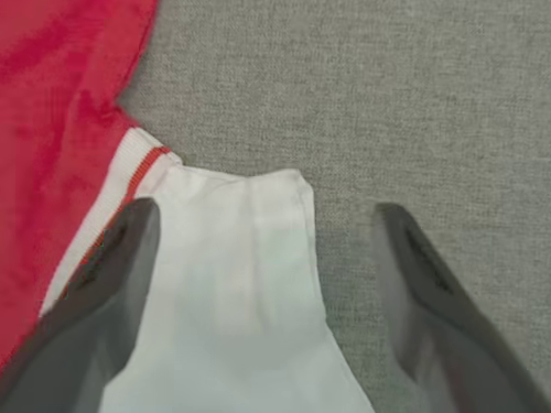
[request] How much distance separates the camera from point (2, 1)? Tell me briefly.
[reply] Somewhere near 18.4 cm.
[request] Estimate the camera's range to point (360, 238). Tell me briefly.
[reply] 18.0 cm, roughly.
[request] Find the depth of point (56, 37). Tell me briefly.
[reply] The depth is 18.3 cm.
[request] Find the depth of point (384, 88). Tell me briefly.
[reply] 17.9 cm or so.
[request] What distance separates point (350, 131) from the camera? Tell me briefly.
[reply] The depth is 18.0 cm.
[request] What's the distance to point (30, 99) from the camera position? Tell me briefly.
[reply] It's about 18.3 cm away.
[request] the depth at point (382, 394)? Tell me briefly.
[reply] 18.0 cm, roughly.
